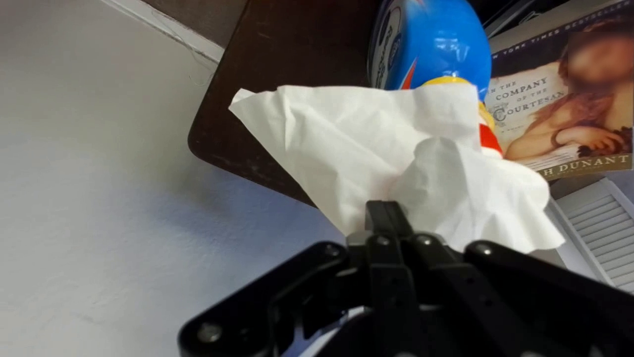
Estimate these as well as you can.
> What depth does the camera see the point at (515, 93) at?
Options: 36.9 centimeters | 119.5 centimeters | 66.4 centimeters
36.9 centimeters
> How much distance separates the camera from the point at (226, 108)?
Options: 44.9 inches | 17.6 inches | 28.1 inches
17.6 inches
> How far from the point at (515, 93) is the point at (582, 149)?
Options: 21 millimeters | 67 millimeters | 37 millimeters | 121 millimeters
121 millimeters
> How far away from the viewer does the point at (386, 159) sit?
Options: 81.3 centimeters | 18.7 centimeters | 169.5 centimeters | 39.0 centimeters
18.7 centimeters
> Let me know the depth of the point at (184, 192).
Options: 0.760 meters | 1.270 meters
0.760 meters
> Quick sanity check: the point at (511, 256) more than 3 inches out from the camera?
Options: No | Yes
Yes
